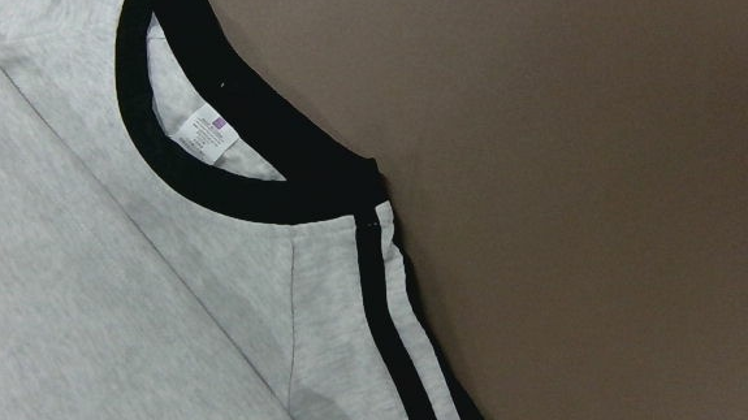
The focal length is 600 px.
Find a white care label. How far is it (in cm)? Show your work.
Pixel: (206, 135)
Edge pixels: (187, 118), (222, 154)
Size in pixels = sqrt((222 - 187)^2 + (154 - 118)^2) = 50 px
Real size: about 2.6 cm
Distance from the camera = focal length * real size / size in pixels = 600 * 2.6 / 50 = 31.2 cm
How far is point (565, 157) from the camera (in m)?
0.26
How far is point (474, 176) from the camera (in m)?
0.27
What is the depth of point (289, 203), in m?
0.29
